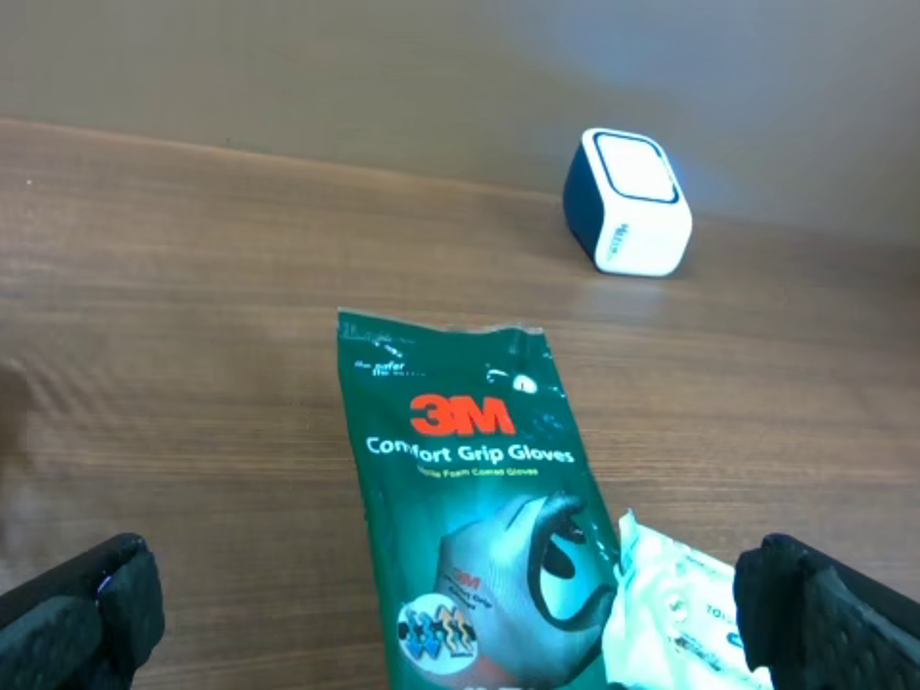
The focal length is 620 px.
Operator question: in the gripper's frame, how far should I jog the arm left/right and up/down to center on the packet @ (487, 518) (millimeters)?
Right 15 millimeters; down 125 millimeters

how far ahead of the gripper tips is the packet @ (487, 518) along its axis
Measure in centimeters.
15 centimeters

